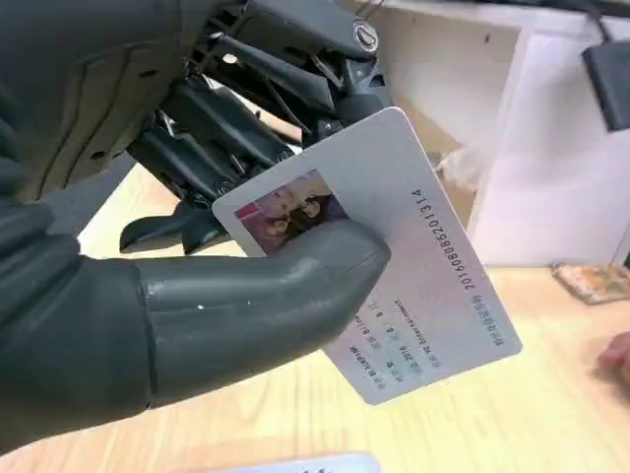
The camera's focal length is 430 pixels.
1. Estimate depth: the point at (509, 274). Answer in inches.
16.8 inches
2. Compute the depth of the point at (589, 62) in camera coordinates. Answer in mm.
305 millimeters
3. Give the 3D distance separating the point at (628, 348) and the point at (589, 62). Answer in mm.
220 millimeters
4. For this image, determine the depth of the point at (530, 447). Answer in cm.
25.3 centimeters
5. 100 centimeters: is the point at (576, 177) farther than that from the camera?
no
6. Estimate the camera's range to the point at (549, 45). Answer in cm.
33.2 centimeters
